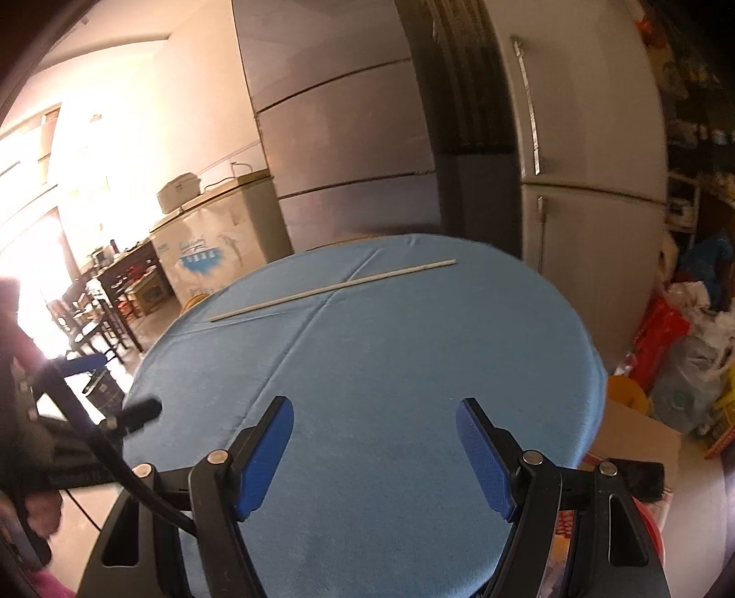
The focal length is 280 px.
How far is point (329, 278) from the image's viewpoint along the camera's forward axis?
62.5cm

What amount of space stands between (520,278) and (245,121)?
6.388ft

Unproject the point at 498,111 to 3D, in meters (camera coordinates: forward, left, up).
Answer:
(0.996, -0.608, 1.026)

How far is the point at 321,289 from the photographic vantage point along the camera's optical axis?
582 millimetres

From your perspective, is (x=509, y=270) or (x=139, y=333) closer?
(x=509, y=270)

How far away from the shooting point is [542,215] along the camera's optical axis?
64.5 cm

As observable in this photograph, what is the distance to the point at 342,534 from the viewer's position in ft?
0.658

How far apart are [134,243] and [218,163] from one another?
191.8 centimetres

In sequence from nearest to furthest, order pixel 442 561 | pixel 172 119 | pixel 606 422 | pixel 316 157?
pixel 442 561, pixel 606 422, pixel 316 157, pixel 172 119

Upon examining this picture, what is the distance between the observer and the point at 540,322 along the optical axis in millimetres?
367

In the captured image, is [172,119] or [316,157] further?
[172,119]

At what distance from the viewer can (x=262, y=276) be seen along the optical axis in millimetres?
736

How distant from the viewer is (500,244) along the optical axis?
4.509ft

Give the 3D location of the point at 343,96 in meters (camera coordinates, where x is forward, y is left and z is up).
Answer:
(0.632, 0.083, 0.657)

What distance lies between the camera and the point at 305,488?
0.806 feet

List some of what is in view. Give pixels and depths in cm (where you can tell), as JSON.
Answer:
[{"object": "grey refrigerator", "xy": [592, 152]}, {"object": "cloth", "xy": [391, 368], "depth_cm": 36.4}, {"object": "chest freezer", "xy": [212, 248], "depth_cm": 129.1}]

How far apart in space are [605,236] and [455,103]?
99.7 cm

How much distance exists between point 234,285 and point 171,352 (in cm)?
28.6
